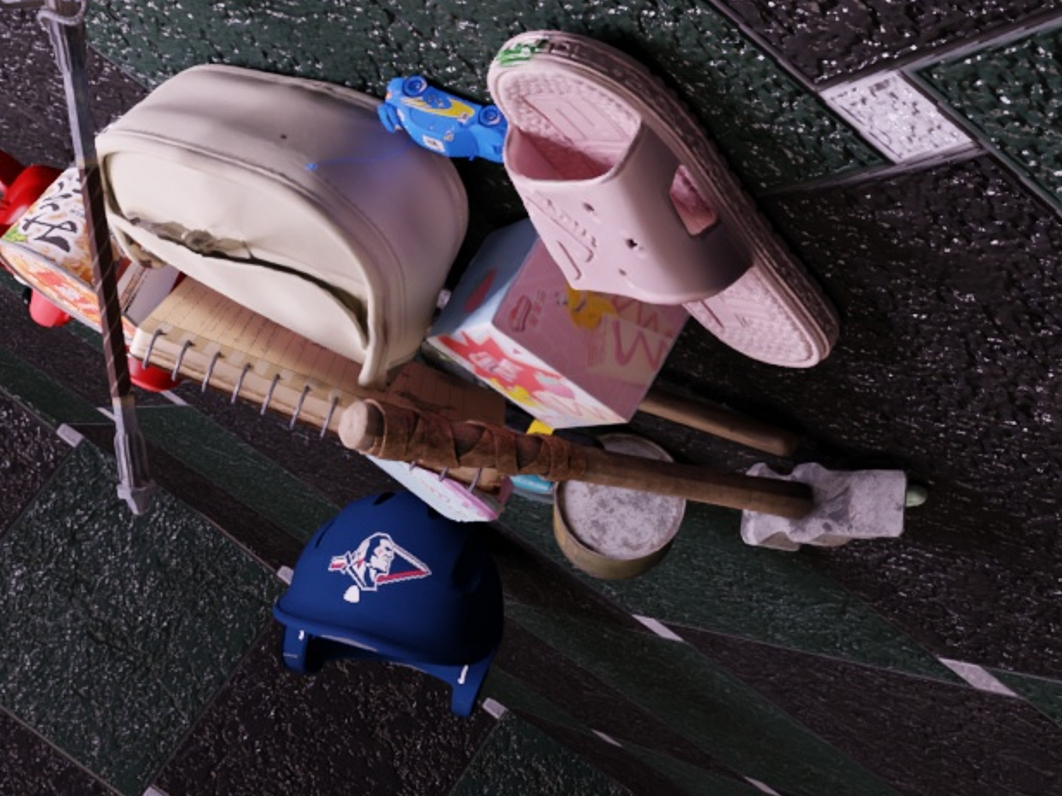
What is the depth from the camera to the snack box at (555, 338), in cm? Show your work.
Edges: (459, 278), (650, 388)
Actual size across the line of sight ≈ 11.8 cm
Size in pixels = √((650 − 459)² + (388 − 278)²) = 220 px
Focal length ≈ 1580 px
Distance from the camera = focal length × actual size / size in pixels = 1580 × 11.8 / 220 = 84.7 cm
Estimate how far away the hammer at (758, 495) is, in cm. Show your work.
Edges: (341, 442), (905, 517)
Actual size across the line of sight ≈ 31.2 cm
Size in pixels = √((905 − 341)² + (517 − 442)²) = 569 px
Distance from the camera = focal length × actual size / size in pixels = 1580 × 31.2 / 569 = 86.6 cm
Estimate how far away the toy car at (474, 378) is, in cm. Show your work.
Edges: (422, 347), (524, 412)
Actual size across the line of sight ≈ 8.3 cm
Size in pixels = √((524 − 422)² + (412 − 347)²) = 121 px
Distance from the camera = focal length × actual size / size in pixels = 1580 × 8.3 / 121 = 108.4 cm
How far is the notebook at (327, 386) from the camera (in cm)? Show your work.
Edges: (132, 343), (513, 486)
Actual size across the line of sight ≈ 24.5 cm
Size in pixels = √((513 − 132)² + (486 − 343)²) = 407 px
Distance from the camera = focal length × actual size / size in pixels = 1580 × 24.5 / 407 = 95.1 cm
